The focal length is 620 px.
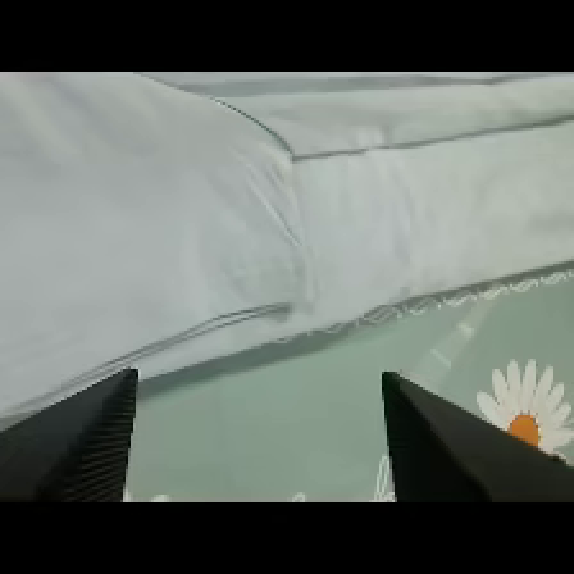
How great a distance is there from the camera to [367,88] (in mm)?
391

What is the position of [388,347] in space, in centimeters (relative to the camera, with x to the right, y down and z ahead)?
(7.6, 3.2, 38.9)

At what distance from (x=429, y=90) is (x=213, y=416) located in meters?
0.26

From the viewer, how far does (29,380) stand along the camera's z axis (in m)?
0.28

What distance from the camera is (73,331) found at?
29.2cm

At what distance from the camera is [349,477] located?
0.37m

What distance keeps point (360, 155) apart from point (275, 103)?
6.5 centimetres

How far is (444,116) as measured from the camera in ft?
1.39

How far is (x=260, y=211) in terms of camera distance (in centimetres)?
34.7

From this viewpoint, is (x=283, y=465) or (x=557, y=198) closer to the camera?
(x=283, y=465)

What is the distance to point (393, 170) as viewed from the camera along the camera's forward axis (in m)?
0.40

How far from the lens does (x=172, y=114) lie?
32.4cm

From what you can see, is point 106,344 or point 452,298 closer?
point 106,344

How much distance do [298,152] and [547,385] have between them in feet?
0.88

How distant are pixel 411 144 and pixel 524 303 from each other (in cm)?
15.1

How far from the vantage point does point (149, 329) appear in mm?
311

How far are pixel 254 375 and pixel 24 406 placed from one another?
0.394ft

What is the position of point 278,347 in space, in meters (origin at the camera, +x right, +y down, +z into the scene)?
(0.006, 0.028, 0.348)

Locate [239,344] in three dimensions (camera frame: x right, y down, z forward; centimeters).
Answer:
(-1.5, 2.6, 33.6)

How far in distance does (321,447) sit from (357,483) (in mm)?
36
